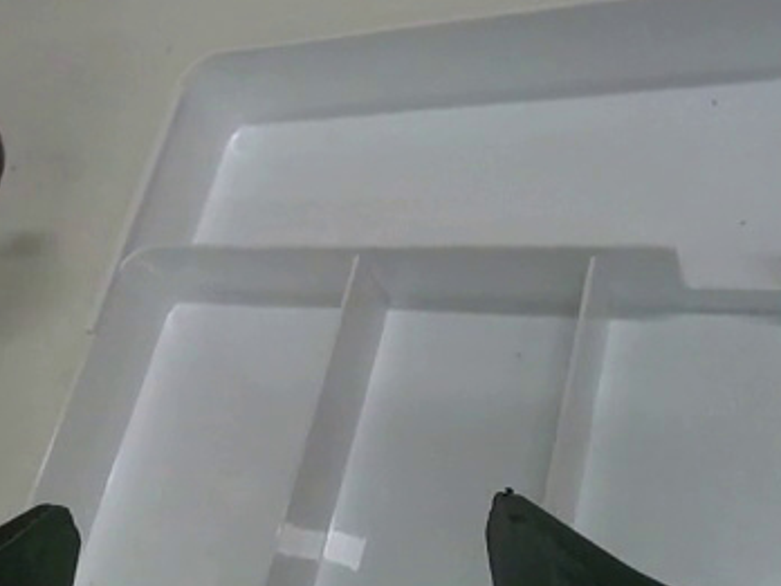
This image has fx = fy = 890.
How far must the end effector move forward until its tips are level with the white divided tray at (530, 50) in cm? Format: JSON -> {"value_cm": 22.5}
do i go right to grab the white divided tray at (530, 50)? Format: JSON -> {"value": true}
